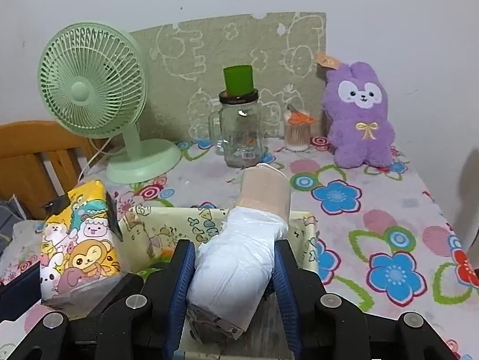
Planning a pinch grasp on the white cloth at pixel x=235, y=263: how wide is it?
Approximately 33 mm

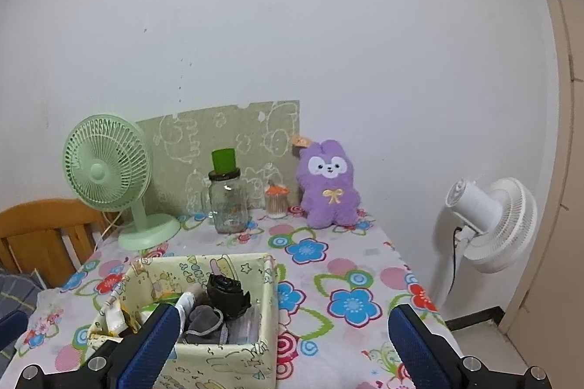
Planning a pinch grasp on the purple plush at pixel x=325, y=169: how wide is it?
Approximately 120 mm

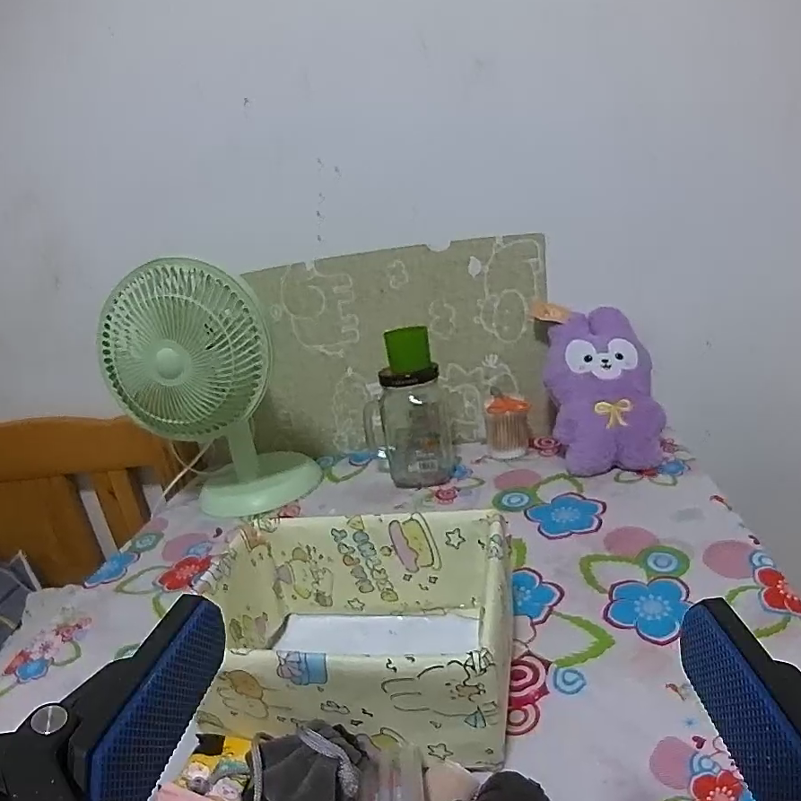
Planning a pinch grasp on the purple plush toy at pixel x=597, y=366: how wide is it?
Approximately 121 mm

